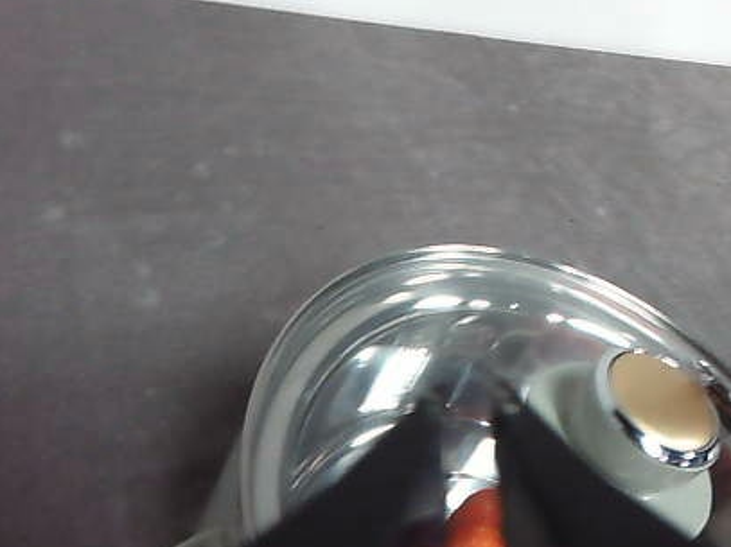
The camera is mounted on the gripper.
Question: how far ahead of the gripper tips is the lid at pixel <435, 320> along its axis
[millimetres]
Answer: 199 mm

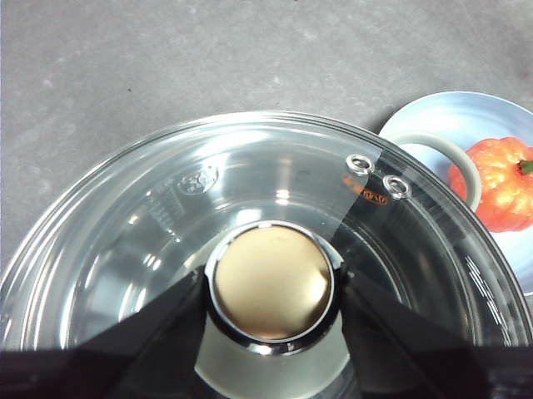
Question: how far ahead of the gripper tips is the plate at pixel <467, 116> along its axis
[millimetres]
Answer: 280 mm

